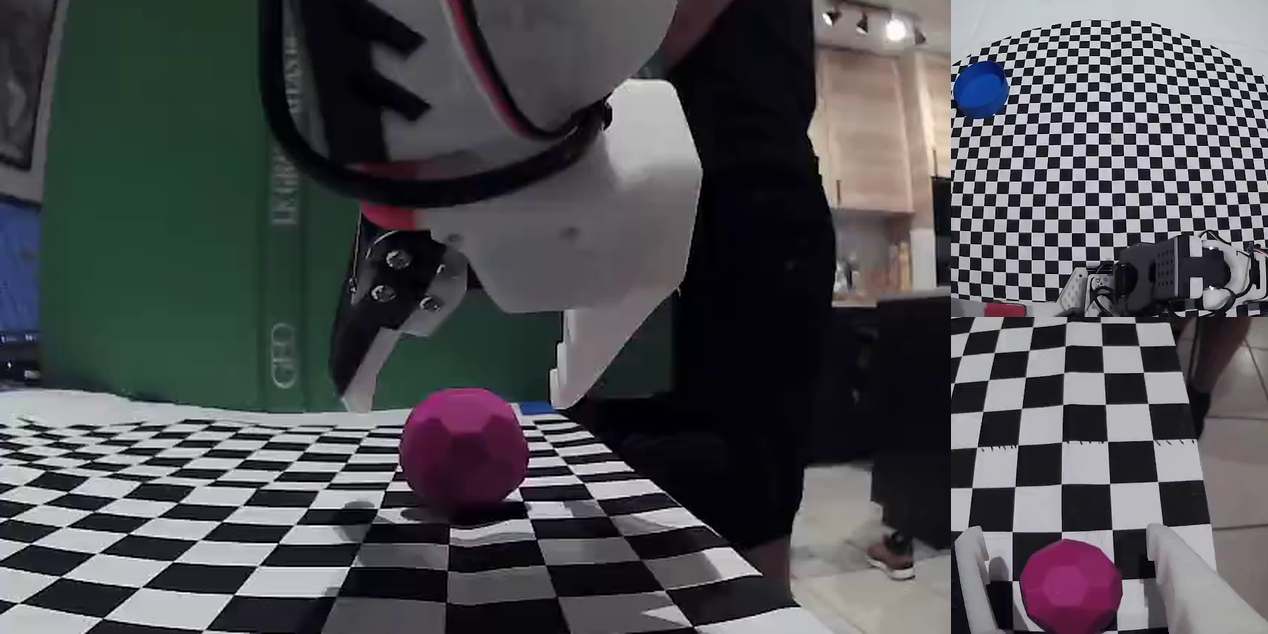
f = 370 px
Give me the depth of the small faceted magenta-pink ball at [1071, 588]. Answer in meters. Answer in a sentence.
From where the picture was taken, the small faceted magenta-pink ball at [1071, 588] is about 0.100 m away.
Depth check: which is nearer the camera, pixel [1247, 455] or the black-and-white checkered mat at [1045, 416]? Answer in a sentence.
When pixel [1247, 455] and the black-and-white checkered mat at [1045, 416] are compared by distance to the camera, the closer is the black-and-white checkered mat at [1045, 416].
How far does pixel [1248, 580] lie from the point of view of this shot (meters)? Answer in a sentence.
Pixel [1248, 580] sits 0.736 m from the camera.
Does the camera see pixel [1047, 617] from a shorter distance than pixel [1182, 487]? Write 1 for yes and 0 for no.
1
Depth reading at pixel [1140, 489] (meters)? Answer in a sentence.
From where the picture was taken, pixel [1140, 489] is about 0.149 m away.
